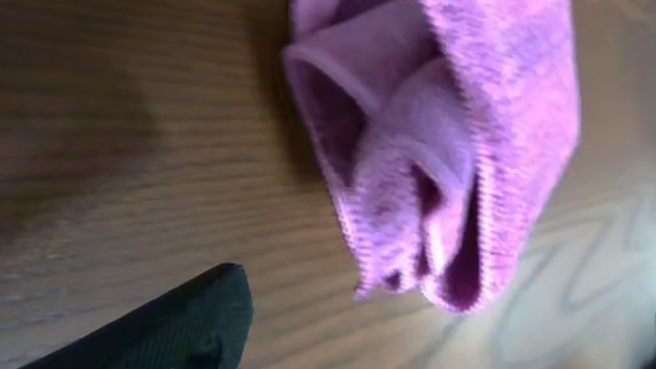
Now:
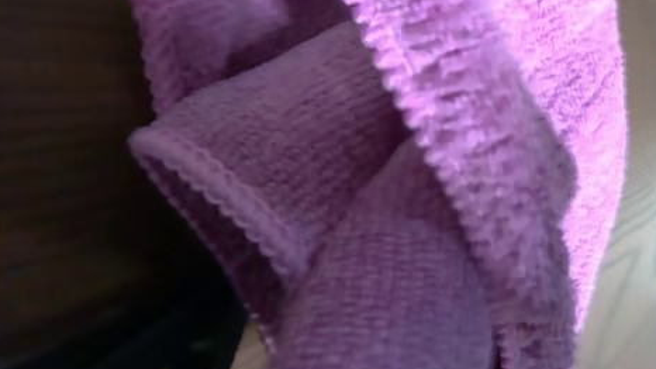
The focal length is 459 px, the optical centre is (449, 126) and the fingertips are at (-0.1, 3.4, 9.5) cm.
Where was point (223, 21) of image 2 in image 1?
out of view
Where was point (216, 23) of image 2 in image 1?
out of view
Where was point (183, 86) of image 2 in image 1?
[314, 27]
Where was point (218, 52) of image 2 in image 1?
[331, 11]
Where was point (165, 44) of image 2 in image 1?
[307, 4]
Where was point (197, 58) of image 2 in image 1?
[321, 13]
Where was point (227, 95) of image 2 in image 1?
[337, 31]
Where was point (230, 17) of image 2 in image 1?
out of view
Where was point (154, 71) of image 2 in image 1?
[299, 17]
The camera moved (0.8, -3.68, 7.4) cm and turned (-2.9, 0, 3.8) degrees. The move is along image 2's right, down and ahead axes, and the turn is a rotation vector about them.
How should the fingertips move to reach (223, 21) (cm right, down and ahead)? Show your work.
Same point in image 1: out of view, so can't triangulate
Depth ≈ 8.9 cm
Right of the camera = (x - centre x) · depth / focal length = (223 - 449) · 8.9 / 459 = -4.4 cm
Down from the camera = (y - centre y) · depth / focal length = (21 - 126) · 8.9 / 459 = -2.0 cm
From the fingertips = (right, down, depth) - fingertips = (-4.4, -2.0, 8.9) - (-0.1, 3.4, 9.5) = (-4.3, -5.4, -0.6) cm
If I closed now, would that point be between the fingertips? no
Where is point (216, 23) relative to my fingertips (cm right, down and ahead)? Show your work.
Same point in image 1: out of view, so can't triangulate
Depth ≈ 8.8 cm
Right of the camera = (x - centre x) · depth / focal length = (216 - 449) · 8.8 / 459 = -4.5 cm
Down from the camera = (y - centre y) · depth / focal length = (23 - 126) · 8.8 / 459 = -2.0 cm
From the fingertips = (right, down, depth) - fingertips = (-4.5, -2.0, 8.8) - (-0.1, 3.4, 9.5) = (-4.4, -5.4, -0.7) cm
If I closed now, would that point be between the fingertips? no
